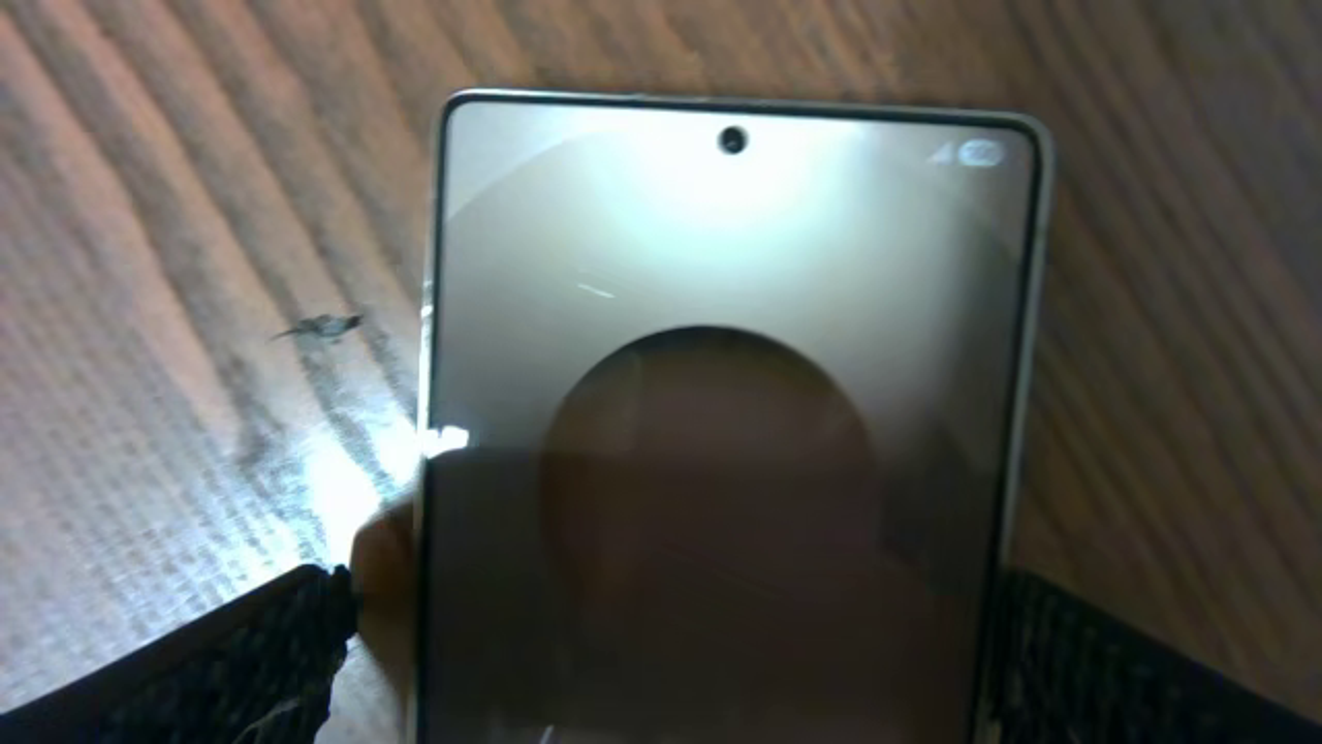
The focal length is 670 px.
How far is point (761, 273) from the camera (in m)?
0.089
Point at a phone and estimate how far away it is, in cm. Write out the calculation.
Position in the image: (736, 271)
Edge pixels: (420, 413), (1018, 439)
Apparent size = √((1018 - 420)² + (439 - 413)²) = 599 px
True size ≈ 8.3 cm
Distance from the camera = focal length × true size / apparent size = 670 × 8.3 / 599 = 9.3 cm
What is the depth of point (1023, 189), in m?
0.088
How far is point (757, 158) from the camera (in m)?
0.087
